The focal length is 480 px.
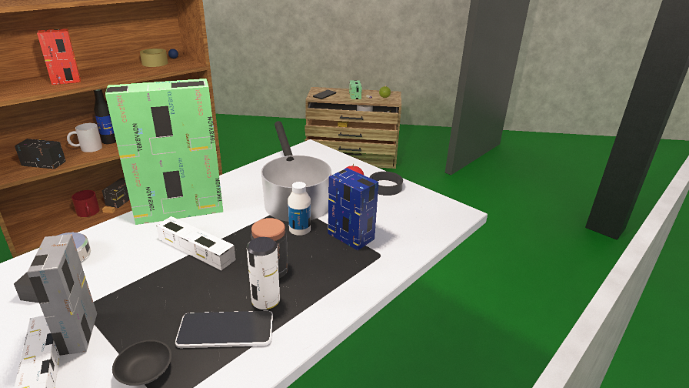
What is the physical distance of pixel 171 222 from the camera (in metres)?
1.059

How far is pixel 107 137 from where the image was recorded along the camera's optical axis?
1903 millimetres

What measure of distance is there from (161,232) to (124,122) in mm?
245

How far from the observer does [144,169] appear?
106.2 centimetres

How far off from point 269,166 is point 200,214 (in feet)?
0.669

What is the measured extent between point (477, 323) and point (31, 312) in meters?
1.535

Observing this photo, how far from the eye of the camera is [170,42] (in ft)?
6.599

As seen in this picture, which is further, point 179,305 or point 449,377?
point 449,377

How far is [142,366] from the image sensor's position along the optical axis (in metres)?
0.772

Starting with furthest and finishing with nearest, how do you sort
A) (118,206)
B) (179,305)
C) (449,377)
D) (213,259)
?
1. (118,206)
2. (449,377)
3. (213,259)
4. (179,305)

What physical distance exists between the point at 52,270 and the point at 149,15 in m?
1.499

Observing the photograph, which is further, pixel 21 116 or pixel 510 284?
pixel 510 284

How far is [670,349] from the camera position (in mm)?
1817

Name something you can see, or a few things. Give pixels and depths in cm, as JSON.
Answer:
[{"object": "bottle", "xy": [299, 209], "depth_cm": 106.7}, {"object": "bowl", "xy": [141, 362], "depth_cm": 77.9}, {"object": "can", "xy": [263, 272], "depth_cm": 84.5}, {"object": "pot", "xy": [291, 174], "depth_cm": 126.3}]

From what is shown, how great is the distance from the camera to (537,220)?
2563 mm

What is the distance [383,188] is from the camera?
1.259 m

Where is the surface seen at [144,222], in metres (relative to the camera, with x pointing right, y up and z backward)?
(-0.468, -0.067, -1.125)

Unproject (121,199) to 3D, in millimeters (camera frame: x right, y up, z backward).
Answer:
(-941, -24, -2028)
